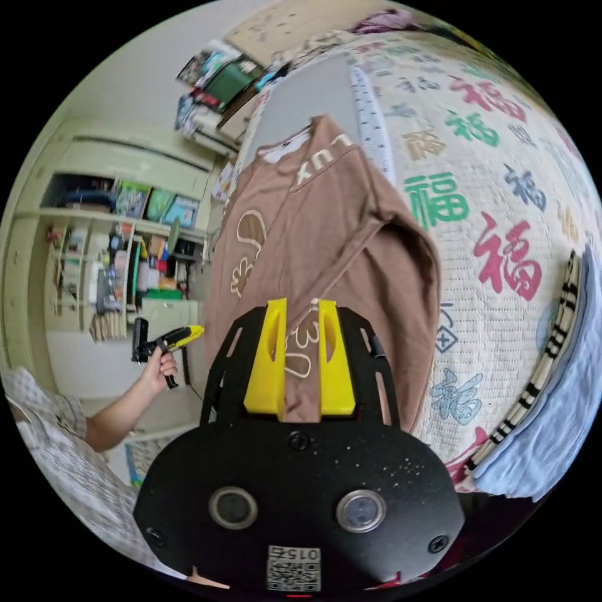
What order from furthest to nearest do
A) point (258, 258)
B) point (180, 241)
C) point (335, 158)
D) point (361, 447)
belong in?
1. point (180, 241)
2. point (258, 258)
3. point (335, 158)
4. point (361, 447)

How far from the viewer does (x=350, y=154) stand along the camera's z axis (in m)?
0.30

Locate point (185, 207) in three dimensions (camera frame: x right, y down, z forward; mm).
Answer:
(-1740, -1471, 2067)

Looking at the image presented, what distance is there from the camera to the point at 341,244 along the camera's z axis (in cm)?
32.5

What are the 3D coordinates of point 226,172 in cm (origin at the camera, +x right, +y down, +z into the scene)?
(-90.5, -158.1, 163.2)

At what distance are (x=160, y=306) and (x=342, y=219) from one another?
2.60 m

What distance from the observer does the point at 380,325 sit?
28.5 cm

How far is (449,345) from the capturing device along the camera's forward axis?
0.22 meters

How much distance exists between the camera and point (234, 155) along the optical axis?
64.51 inches

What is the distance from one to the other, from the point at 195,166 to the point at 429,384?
10.921 feet

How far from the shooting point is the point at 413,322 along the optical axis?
0.816ft

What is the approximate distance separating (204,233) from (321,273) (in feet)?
8.16

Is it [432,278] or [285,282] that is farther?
[285,282]

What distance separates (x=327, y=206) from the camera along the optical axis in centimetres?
34.6

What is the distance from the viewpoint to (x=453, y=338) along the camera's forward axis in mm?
220

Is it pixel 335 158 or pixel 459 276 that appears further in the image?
pixel 335 158

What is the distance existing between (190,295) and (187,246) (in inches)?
33.86

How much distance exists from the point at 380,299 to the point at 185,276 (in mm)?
3223

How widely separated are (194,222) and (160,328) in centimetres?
160.8

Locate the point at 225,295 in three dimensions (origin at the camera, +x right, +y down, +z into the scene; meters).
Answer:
(-0.269, -0.041, 0.585)

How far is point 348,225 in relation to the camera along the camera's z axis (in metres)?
0.32

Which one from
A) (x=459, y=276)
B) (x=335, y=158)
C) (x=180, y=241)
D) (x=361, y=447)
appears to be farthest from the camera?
(x=180, y=241)

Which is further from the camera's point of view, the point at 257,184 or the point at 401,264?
the point at 257,184
